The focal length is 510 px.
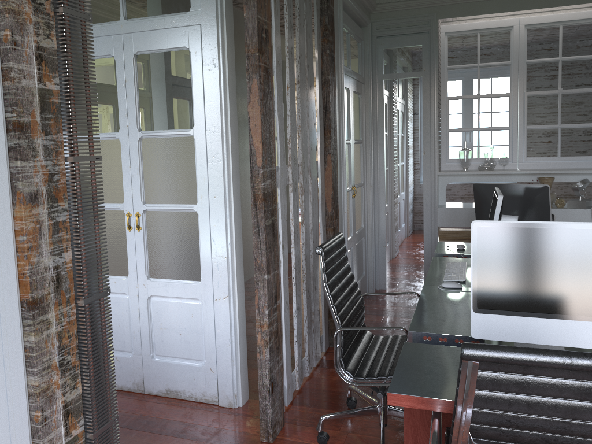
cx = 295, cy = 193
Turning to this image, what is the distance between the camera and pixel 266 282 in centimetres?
252

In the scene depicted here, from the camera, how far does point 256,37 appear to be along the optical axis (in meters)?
2.42

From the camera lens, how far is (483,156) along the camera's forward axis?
5.19m

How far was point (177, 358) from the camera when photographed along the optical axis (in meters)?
3.09

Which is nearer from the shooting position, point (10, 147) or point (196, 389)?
point (10, 147)

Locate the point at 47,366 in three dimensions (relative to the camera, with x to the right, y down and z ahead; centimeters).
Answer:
(-65, 45, 134)

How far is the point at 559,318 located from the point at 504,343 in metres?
0.28

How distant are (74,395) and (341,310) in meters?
1.34

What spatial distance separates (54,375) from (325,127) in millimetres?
2642

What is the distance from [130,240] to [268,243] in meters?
1.03

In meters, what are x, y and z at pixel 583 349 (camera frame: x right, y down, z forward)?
(1.05, 0.57, 1.86)

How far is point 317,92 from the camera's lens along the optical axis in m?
3.53

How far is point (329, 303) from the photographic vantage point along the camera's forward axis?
2.42 metres

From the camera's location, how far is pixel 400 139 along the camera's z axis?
24.6 feet

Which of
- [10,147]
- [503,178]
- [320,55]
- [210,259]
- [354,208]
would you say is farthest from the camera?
[503,178]

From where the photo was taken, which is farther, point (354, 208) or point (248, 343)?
point (354, 208)

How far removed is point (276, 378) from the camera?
2643 mm

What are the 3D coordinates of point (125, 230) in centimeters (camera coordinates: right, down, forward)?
(-104, 23, 312)

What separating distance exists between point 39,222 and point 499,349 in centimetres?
117

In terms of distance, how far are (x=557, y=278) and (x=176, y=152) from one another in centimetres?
206

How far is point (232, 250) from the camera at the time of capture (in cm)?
290

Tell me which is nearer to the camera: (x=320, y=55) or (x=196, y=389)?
(x=196, y=389)

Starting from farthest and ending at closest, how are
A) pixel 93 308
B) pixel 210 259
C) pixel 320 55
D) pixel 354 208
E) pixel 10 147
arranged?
1. pixel 354 208
2. pixel 320 55
3. pixel 210 259
4. pixel 93 308
5. pixel 10 147
